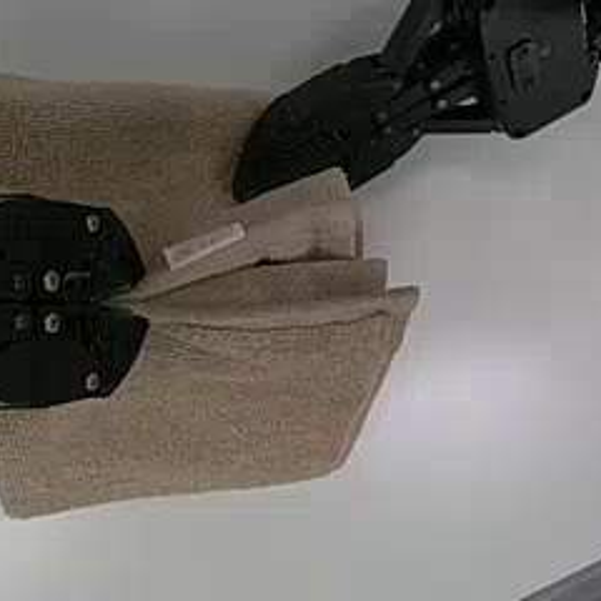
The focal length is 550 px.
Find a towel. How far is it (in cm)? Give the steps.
Position in the image: (234, 414)
Edge pixels: (182, 86), (198, 491)
Size in the image = sqrt((198 - 182)^2 + (491 - 86)^2) = 405 px
Physical size: about 21.9 cm
Distance from the camera = focal length * physical size / size in the image = 550 * 21.9 / 405 = 29.7 cm
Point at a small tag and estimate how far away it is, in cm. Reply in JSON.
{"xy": [216, 241], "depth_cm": 23.3}
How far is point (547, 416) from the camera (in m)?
0.45
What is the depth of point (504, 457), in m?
0.45
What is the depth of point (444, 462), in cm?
42.2
